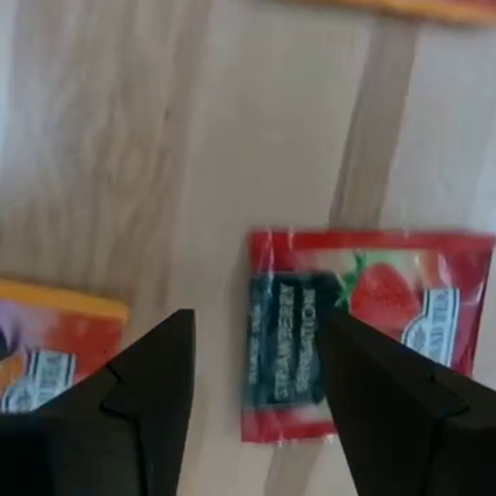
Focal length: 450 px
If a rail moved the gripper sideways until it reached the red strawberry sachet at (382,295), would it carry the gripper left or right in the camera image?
right
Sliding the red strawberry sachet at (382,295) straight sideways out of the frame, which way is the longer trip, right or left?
left
